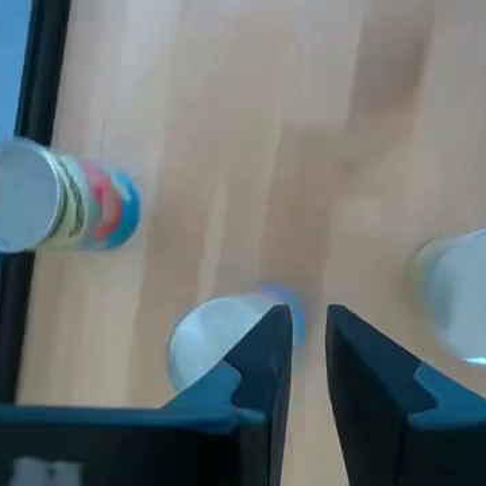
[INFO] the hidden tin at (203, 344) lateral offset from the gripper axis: left 0.045 m
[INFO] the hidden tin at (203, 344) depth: 0.238 m
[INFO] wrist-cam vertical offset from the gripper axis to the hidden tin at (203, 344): down 0.076 m
